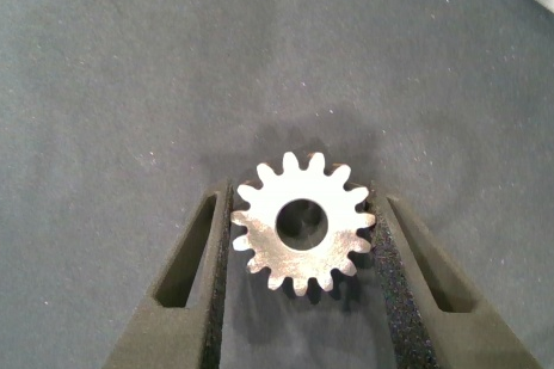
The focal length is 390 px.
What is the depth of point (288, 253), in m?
0.116
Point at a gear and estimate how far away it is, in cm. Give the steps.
Pixel: (302, 186)
Endpoints: (300, 295), (305, 170)
Size in pixels = √((305 - 300)² + (295 - 170)²) = 125 px
Actual size ≈ 3.8 cm
Depth = focal length · actual size / size in pixels = 390 · 3.8 / 125 = 11.9 cm
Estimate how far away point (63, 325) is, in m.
0.145
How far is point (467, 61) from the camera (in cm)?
13.3
